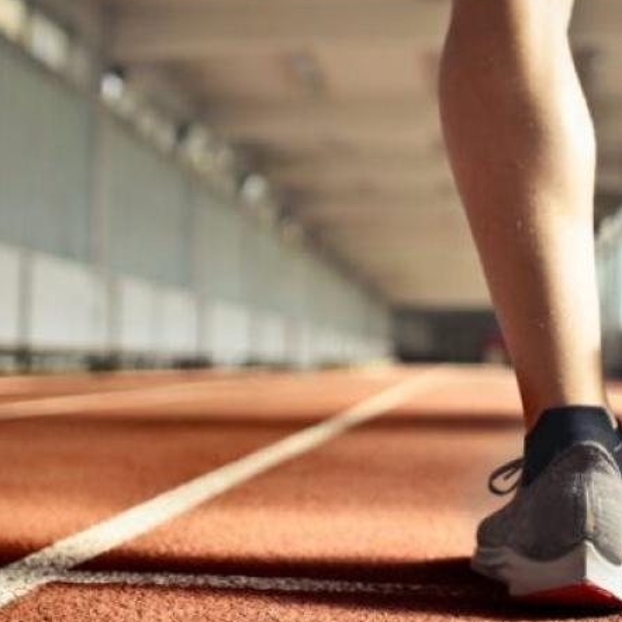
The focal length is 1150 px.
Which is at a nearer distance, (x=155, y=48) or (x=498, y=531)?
(x=498, y=531)

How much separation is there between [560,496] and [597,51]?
672 inches

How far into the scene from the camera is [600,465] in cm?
112

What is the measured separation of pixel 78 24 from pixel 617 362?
21.8 meters

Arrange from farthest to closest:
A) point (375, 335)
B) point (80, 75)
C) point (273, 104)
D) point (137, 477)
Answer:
1. point (375, 335)
2. point (273, 104)
3. point (80, 75)
4. point (137, 477)

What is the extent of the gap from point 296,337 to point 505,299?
3506cm

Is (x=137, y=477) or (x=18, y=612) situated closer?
(x=18, y=612)

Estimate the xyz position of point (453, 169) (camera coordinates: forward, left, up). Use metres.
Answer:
(1.31, -0.16, 0.16)

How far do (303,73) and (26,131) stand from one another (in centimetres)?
662

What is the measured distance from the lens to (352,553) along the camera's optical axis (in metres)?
1.43

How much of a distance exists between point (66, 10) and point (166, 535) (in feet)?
49.1

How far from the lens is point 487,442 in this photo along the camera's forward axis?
3767mm

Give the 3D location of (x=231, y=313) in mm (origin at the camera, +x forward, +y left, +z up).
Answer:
(27188, 1879, -42)

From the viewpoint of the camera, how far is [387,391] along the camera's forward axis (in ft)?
31.4

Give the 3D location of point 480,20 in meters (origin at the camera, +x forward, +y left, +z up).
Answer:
(1.27, -0.19, 0.33)

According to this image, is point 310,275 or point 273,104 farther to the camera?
point 310,275

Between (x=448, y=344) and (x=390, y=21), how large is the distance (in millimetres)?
48051

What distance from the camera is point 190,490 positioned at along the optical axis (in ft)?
6.88

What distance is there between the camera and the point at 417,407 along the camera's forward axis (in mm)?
6618

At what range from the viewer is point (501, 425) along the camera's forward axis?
4.79 metres

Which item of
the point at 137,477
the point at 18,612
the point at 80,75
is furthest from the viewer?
the point at 80,75

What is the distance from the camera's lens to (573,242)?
3.98 ft

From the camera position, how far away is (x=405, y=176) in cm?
2784
